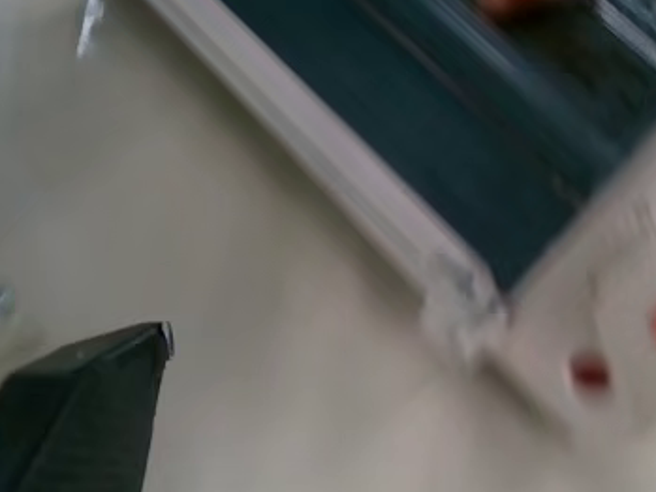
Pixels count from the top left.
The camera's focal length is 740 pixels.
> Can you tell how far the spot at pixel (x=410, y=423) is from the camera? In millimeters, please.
That's 236 mm.
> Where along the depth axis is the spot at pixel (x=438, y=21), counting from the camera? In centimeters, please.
33.2 cm.
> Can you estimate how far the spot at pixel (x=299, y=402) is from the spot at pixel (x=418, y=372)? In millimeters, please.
Just about 45 mm.
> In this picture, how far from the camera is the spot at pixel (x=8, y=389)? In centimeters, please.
That's 7.6 cm.
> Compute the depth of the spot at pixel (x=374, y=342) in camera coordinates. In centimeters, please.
It's roughly 25.4 cm from the lens.
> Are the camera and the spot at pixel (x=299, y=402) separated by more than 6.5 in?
yes
